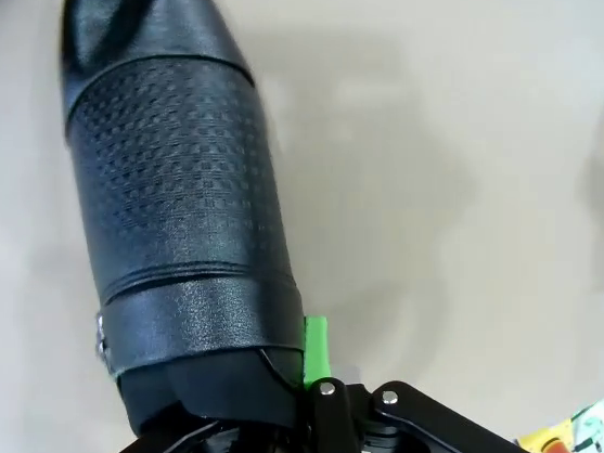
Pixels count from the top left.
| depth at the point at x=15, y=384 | 21.5 cm |
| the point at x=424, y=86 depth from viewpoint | 17.0 cm |
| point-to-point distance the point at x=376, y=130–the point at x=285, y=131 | 4.2 cm |
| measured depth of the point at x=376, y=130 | 17.6 cm |
